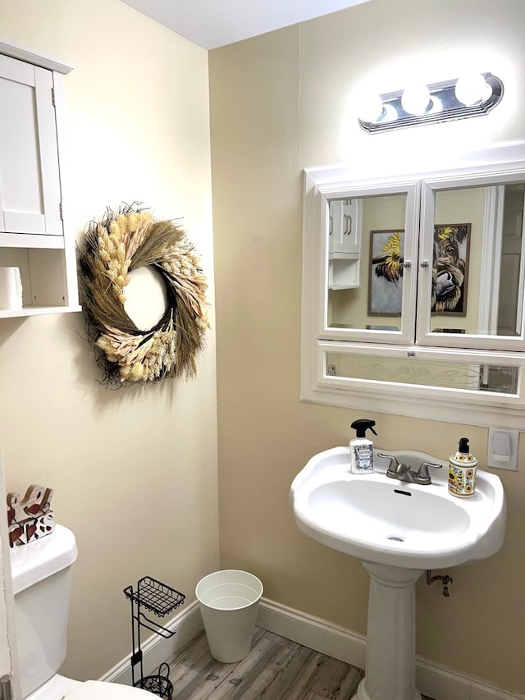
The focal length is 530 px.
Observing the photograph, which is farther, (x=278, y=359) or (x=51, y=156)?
(x=278, y=359)

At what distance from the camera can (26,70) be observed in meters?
1.31

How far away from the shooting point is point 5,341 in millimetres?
1485

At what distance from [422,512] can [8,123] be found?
163 centimetres

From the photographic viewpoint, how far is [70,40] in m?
1.60

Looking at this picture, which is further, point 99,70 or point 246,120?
point 246,120

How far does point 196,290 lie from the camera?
2.01 m

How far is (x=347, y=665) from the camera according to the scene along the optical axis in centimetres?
209

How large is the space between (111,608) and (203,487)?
59 centimetres

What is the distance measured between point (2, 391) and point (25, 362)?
0.10m

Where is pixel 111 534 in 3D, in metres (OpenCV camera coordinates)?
(-0.53, 0.65, 1.88)

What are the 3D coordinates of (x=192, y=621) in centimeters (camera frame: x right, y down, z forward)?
(-30, 115, 226)

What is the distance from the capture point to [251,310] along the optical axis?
2.18 m

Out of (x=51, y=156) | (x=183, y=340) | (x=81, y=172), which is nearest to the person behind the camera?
(x=51, y=156)

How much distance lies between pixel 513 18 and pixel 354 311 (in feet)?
3.22

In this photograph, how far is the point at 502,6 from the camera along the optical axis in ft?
5.09

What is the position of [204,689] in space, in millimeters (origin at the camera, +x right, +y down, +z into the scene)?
(-215, 1264, 1990)

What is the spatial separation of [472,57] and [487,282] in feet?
2.22

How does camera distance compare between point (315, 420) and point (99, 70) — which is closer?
point (99, 70)

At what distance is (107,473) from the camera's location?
184 cm

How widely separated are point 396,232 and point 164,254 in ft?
2.63

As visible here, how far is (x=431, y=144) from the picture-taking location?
5.60 feet

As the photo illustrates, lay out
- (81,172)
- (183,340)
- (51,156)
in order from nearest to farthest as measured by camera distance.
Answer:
(51,156), (81,172), (183,340)
